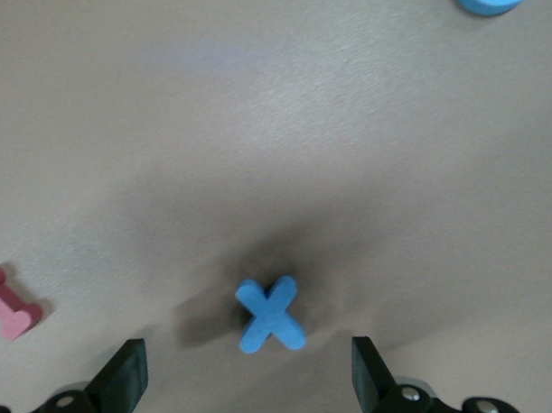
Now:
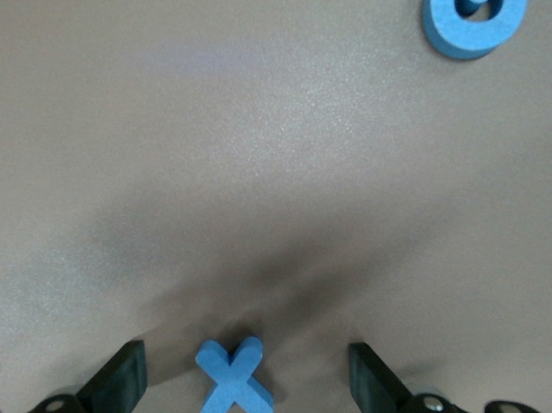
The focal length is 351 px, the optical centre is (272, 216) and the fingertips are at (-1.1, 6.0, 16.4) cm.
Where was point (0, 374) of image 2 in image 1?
[44, 322]
